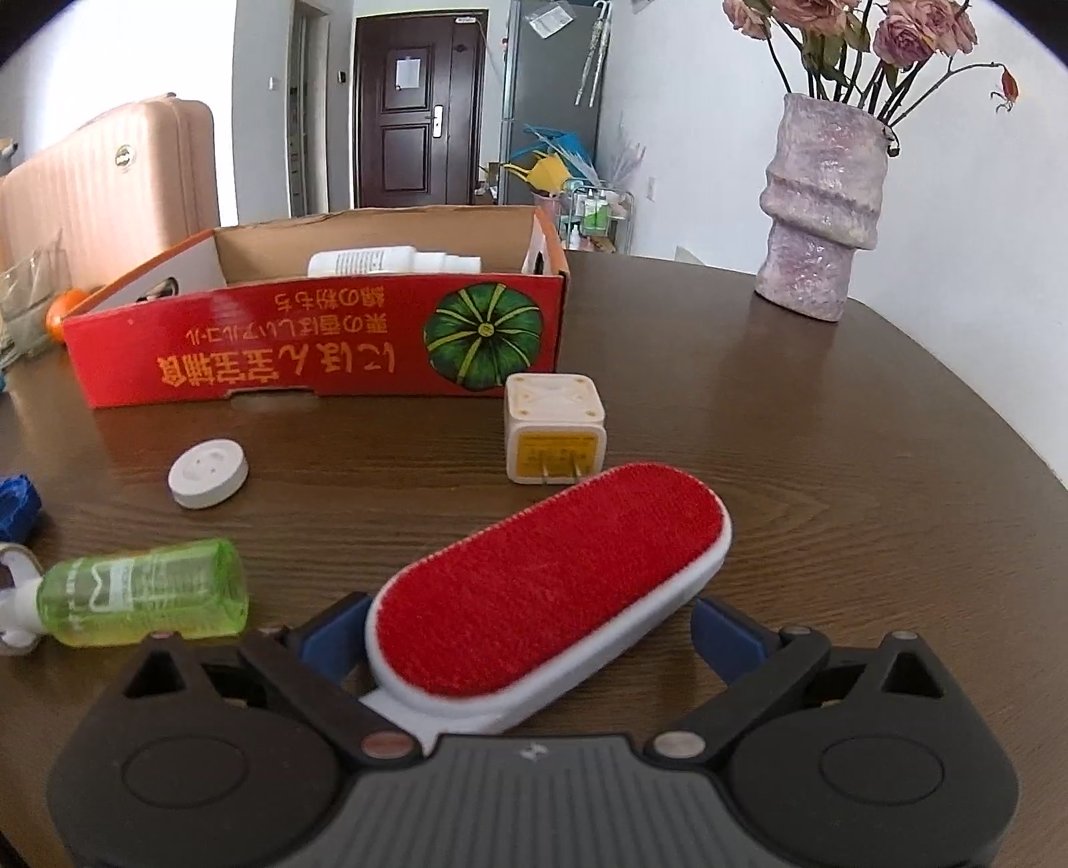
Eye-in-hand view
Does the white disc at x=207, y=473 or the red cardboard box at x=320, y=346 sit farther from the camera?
Comparing the red cardboard box at x=320, y=346 and the white disc at x=207, y=473, the more distant object is the red cardboard box.
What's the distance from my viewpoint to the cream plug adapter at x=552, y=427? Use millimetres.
The cream plug adapter at x=552, y=427 lies at roughly 195 mm from the camera.
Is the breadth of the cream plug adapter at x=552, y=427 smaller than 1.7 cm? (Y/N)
N
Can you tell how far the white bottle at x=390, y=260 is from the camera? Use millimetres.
From the viewpoint of this photo, the white bottle at x=390, y=260 is 239 mm away.
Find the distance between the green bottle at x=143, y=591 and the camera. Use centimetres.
In camera coordinates, the green bottle at x=143, y=591 has a depth of 11.8 cm.
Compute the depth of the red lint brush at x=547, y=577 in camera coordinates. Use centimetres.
Relative to the camera, the red lint brush at x=547, y=577 sits at a depth of 12.8 cm.
